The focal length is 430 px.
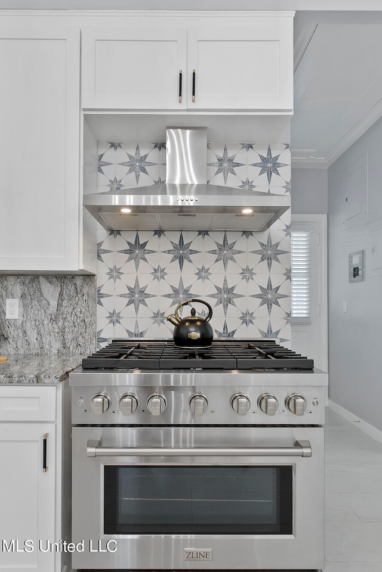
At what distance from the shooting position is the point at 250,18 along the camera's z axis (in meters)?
2.01

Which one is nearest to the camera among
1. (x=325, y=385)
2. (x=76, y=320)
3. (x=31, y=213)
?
(x=325, y=385)

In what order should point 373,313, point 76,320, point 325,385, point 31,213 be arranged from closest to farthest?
point 325,385 < point 31,213 < point 76,320 < point 373,313

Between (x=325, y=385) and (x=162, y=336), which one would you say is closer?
(x=325, y=385)

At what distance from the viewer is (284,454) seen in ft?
4.91

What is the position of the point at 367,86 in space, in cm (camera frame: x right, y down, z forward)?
(130, -147, 316)

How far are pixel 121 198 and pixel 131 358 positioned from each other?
2.31 ft

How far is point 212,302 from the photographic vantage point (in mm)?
2336

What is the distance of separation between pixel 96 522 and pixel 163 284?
1.19 m

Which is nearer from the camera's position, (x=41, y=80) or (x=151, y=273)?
(x=41, y=80)

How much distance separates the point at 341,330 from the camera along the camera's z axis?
4418 mm

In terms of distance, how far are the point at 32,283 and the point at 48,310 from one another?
0.54ft

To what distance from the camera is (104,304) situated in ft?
7.64

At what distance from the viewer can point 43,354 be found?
2254 mm

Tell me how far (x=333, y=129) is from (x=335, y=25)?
5.23 ft

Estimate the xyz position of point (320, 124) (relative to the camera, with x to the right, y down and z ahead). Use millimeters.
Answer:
(1148, -1440, 3814)

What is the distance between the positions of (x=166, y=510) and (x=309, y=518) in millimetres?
507

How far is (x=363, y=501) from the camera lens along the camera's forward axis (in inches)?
95.5

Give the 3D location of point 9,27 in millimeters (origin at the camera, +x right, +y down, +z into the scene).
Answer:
(-835, -1188, 1972)

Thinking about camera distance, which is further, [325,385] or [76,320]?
[76,320]

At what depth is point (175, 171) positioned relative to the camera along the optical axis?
7.16ft

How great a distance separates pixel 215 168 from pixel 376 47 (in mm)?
1323

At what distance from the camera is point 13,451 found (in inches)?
61.1
